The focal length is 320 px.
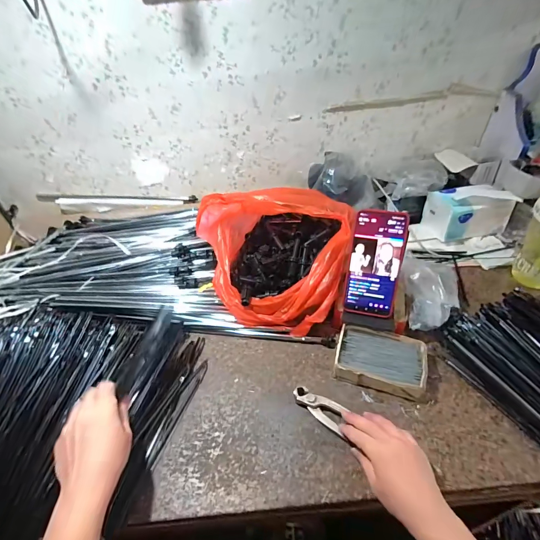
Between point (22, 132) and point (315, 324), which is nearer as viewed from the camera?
point (315, 324)

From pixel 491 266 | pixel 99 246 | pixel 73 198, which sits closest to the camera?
pixel 491 266

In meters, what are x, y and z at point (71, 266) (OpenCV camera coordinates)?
(-0.429, -0.008, 0.684)

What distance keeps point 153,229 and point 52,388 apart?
44.3 centimetres

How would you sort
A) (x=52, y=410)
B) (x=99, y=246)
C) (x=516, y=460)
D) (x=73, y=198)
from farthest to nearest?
(x=73, y=198), (x=99, y=246), (x=52, y=410), (x=516, y=460)

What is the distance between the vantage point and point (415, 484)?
1.102 ft

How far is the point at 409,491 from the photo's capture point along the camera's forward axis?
335mm

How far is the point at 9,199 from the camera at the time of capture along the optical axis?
0.80m

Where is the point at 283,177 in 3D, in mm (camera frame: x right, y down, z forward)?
(34, -238, 814)

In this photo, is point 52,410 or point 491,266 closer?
point 52,410

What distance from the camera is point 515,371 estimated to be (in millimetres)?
474

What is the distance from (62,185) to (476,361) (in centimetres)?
94.4

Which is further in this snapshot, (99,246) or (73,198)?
(73,198)

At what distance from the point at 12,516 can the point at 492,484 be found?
0.59 meters

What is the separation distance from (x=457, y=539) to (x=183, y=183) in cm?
79.1

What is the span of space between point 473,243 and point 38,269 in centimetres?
91.3

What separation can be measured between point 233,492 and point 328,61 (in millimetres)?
757

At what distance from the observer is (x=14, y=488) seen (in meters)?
0.40

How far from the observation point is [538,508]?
0.85 metres

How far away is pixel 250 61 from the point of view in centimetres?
62.9

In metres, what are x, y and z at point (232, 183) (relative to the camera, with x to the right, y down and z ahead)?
(-0.097, -0.221, 0.809)

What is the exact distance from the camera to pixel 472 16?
606mm

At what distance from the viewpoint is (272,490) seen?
39.8 cm
